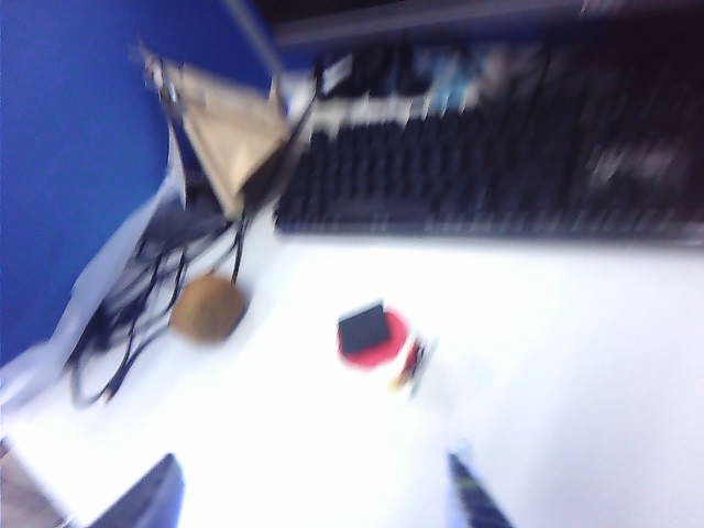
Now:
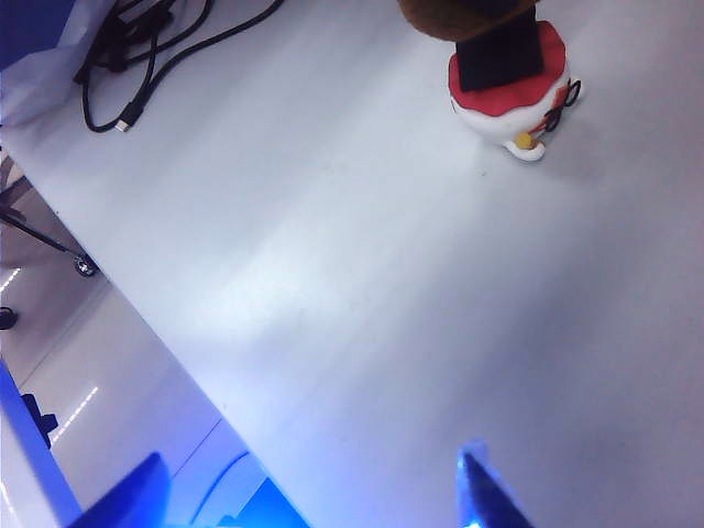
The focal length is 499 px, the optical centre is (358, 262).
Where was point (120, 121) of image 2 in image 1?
[102, 395]
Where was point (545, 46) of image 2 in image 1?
[390, 325]
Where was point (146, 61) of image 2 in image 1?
[127, 341]
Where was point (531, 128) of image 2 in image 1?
[397, 375]
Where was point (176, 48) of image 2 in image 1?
[150, 331]
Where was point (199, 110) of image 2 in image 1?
[168, 378]
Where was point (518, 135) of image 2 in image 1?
[391, 381]
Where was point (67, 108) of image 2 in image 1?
[58, 387]
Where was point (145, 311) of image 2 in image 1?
out of view
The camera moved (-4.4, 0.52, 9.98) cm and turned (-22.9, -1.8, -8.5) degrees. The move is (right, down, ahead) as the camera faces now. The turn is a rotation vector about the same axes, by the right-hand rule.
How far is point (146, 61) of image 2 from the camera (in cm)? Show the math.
In image 1: (127, 341)
Lens distortion: small
With the camera's turn undone = (127, 341) rotated by (22.9, 1.8, 8.5) degrees = (145, 104)
Shift in y = 104 - 61 = 43 px
Pixels from centre = 104 - 262 = -158 px
Depth = (focal length * move down - pixels from centre * move ahead) / shift = (499 * 0.52 - (-158) * 9.98) / 43 = (259.48 - (-1576.84)) / 43 = 1836.32 / 43 = 42.7 cm
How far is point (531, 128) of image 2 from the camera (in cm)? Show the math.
In image 1: (397, 375)
Lens distortion: small
With the camera's turn undone = (397, 375) rotated by (22.9, 1.8, 8.5) degrees = (410, 179)
Shift in x = 410 - 531 = -121 px
Pixels from centre = 410 - 358 = 52 px
Depth = (focal length * move right - pixels from centre * move ahead) / shift = (499 * (-4.4) - 52 * 9.98) / (-121) = (-2195.6 - 518.96) / (-121) = -2714.56 / (-121) = 22.4 cm
